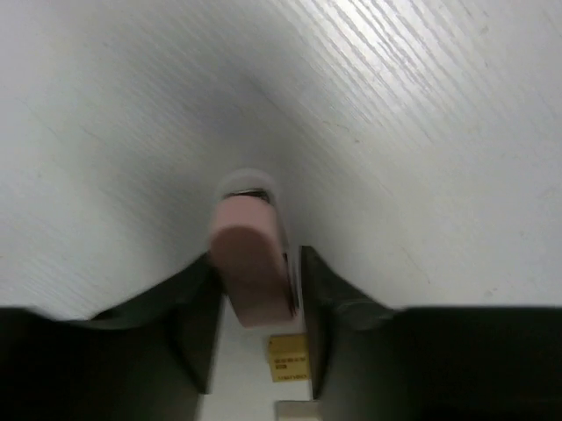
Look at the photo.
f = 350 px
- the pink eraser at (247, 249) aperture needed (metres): 0.024
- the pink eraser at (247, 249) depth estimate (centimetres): 11.4
